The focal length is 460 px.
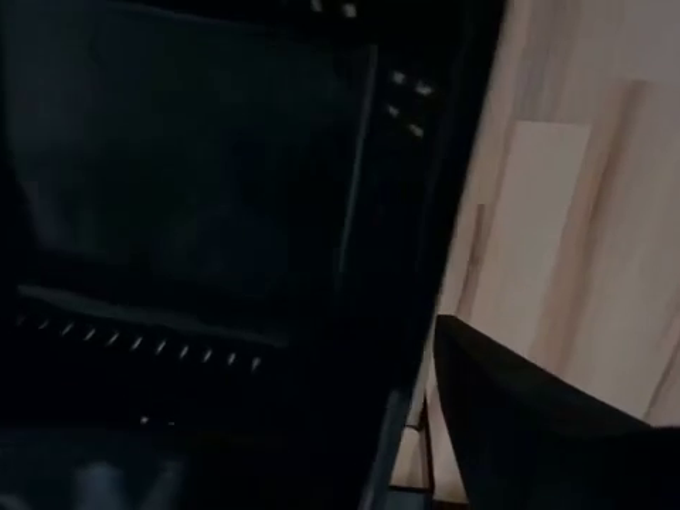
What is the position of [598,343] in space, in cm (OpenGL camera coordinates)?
(17.5, -6.0, -30.1)

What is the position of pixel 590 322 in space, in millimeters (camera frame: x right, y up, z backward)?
(165, -44, -295)

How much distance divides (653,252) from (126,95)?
301 mm

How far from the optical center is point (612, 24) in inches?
8.95

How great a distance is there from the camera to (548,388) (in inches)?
2.72

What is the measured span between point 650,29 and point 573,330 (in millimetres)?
181

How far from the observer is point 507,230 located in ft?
0.908

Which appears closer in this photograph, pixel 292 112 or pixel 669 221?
pixel 292 112

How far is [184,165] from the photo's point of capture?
0.210 metres

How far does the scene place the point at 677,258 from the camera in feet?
0.889

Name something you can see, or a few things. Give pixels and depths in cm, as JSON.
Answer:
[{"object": "black basket", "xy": [186, 184], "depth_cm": 21.3}]

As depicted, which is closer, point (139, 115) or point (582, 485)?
point (582, 485)

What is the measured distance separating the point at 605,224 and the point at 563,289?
1.89 inches

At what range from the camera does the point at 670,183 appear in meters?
0.254

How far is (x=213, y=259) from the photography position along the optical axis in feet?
0.734

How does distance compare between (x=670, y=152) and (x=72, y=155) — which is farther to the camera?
(x=670, y=152)

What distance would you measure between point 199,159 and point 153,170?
2.2 centimetres

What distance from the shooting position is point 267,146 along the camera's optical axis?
0.672 ft
